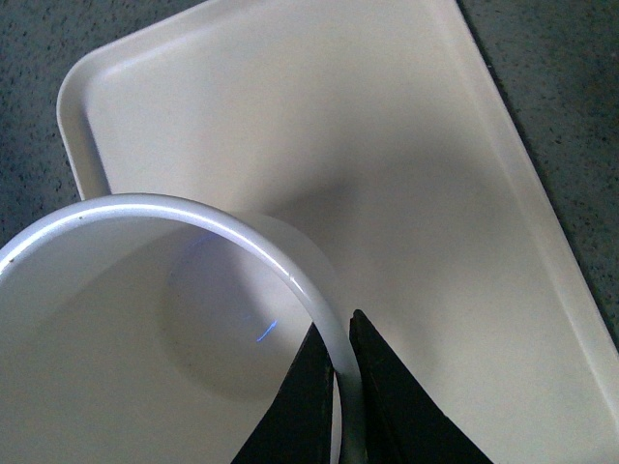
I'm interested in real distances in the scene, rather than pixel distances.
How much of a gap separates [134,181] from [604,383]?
0.251 metres

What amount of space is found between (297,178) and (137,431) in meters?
0.128

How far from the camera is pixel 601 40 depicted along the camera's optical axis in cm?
19.2

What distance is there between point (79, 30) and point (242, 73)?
0.096 metres

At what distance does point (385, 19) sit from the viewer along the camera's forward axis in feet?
0.659

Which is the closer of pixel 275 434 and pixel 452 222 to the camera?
pixel 275 434

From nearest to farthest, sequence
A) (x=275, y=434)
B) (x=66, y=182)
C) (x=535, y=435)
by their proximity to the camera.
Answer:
(x=275, y=434)
(x=535, y=435)
(x=66, y=182)

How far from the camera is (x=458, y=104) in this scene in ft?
0.641

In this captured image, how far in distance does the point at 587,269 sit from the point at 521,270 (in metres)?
0.030

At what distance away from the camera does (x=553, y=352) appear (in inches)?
7.17

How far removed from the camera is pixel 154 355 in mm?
153

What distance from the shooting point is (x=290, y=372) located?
2.93 inches

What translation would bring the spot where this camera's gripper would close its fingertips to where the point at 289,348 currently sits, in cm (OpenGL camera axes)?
(-1.7, -2.8, -7.5)

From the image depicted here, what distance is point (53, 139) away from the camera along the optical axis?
0.680ft

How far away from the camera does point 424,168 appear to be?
7.62 inches

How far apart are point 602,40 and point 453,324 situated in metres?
0.161

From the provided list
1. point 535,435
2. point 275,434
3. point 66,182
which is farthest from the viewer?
point 66,182

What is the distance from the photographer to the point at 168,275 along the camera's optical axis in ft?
0.531

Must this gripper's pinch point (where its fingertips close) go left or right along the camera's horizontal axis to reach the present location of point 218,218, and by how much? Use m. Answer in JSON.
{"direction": "left", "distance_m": 0.026}

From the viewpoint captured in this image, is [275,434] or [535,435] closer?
[275,434]

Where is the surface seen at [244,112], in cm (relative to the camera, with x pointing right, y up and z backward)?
(-3.4, 6.5, -20.1)

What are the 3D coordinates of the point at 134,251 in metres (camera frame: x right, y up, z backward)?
(-0.055, -0.005, -0.120)

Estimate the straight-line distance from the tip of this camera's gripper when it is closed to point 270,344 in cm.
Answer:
8.2

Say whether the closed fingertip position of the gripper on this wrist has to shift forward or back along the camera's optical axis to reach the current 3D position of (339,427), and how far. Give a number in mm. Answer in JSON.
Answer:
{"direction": "back", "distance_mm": 25}

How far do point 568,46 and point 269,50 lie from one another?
152 mm

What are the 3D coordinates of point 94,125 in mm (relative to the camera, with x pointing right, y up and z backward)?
(-116, 60, -206)

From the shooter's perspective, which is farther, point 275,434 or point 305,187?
point 305,187
